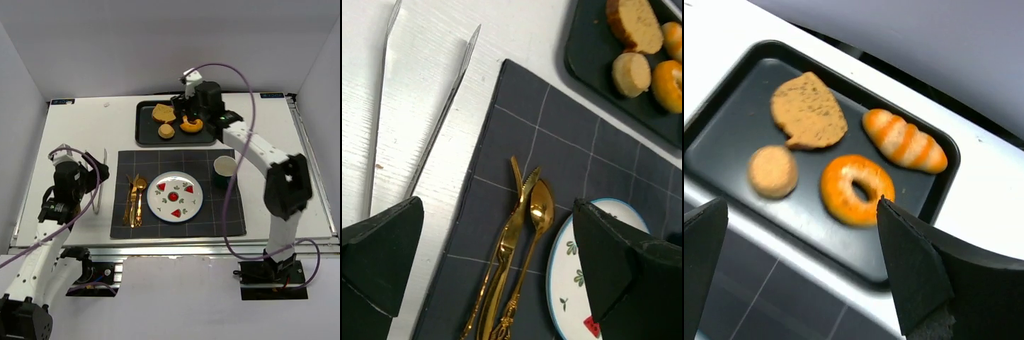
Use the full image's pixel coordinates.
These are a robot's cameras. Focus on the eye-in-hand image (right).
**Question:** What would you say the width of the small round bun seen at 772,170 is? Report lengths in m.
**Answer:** 0.062 m

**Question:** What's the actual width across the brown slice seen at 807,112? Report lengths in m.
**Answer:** 0.088 m

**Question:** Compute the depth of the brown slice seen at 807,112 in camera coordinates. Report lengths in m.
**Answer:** 0.380 m

